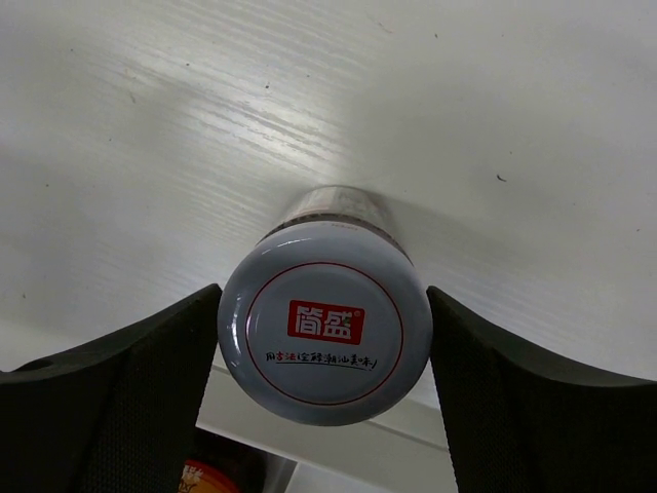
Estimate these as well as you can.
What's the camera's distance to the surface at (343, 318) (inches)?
~4.3in
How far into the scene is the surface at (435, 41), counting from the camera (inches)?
~7.0in
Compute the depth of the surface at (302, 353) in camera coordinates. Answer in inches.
~4.5in
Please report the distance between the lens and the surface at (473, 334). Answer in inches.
~3.8in
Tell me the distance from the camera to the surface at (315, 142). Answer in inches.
~7.5in
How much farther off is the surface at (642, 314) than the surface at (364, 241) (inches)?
~3.9in
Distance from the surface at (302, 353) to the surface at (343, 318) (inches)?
~0.6in
